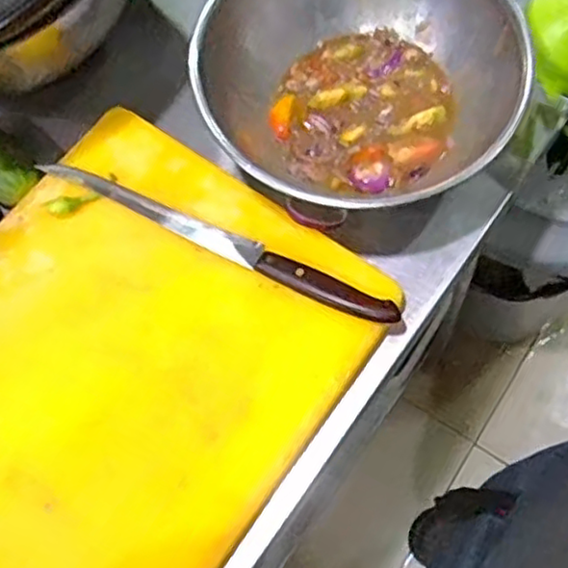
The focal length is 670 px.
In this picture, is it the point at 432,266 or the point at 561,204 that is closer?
the point at 432,266

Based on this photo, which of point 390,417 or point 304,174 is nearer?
point 304,174

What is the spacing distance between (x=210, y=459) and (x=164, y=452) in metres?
0.035

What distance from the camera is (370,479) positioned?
1.399 metres

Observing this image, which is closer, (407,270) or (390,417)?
(407,270)

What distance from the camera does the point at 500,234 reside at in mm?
829

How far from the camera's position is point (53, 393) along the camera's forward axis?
21.47 inches

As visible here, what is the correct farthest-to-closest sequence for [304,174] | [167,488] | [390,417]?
[390,417], [304,174], [167,488]

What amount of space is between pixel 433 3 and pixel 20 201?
392mm

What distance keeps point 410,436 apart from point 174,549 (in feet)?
3.204

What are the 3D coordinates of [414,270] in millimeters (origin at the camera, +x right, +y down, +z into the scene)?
(110, -12, 555)

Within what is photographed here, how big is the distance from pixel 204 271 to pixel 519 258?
1.551 feet

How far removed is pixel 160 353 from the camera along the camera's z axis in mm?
550

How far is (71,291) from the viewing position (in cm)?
56.4

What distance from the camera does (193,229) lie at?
0.557 meters

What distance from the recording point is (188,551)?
501 mm

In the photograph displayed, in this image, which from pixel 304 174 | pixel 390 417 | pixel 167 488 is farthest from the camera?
pixel 390 417

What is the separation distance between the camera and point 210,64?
58.4cm

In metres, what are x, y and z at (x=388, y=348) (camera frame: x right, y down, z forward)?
(0.085, 0.052, 0.540)

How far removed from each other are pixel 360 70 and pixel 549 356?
41.62 inches

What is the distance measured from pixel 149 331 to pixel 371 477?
3.164 feet

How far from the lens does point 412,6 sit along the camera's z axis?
589 millimetres

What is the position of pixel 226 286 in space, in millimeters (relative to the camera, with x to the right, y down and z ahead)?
(-44, 2, 548)
